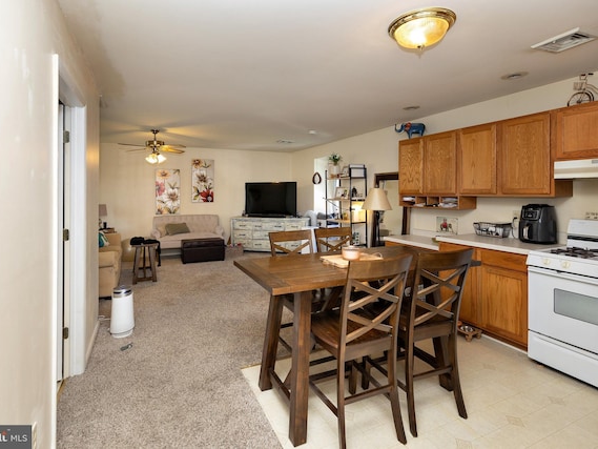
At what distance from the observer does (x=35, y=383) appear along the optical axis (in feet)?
4.75

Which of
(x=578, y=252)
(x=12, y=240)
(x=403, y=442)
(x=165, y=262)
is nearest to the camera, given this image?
(x=12, y=240)

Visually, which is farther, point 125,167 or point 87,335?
point 125,167

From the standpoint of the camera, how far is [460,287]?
2.02 m

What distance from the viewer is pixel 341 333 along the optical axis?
1.75 metres

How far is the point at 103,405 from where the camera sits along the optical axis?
2150 millimetres

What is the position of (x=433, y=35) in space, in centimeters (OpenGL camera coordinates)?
(79, 112, -200)

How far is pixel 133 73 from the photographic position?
2.97 m

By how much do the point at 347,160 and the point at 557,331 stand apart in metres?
4.27

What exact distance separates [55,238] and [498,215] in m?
4.00

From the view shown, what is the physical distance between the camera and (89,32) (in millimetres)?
2224

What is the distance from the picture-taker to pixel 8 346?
1.14 m

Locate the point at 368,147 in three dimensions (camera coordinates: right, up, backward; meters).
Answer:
(1.16, 1.28, -5.65)

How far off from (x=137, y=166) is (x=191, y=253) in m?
2.36

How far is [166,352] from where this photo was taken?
9.53 feet

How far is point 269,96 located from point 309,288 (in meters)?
2.58

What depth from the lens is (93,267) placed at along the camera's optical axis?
299 centimetres

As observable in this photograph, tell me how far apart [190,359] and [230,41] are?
8.15 ft

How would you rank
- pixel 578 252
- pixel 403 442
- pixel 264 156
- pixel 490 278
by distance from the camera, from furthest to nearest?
pixel 264 156 > pixel 490 278 > pixel 578 252 > pixel 403 442

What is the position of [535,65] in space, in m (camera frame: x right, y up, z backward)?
(1.95, 1.31, -2.81)

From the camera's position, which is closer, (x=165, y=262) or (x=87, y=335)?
(x=87, y=335)

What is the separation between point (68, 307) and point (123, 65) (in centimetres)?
198

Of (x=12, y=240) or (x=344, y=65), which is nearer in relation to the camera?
(x=12, y=240)
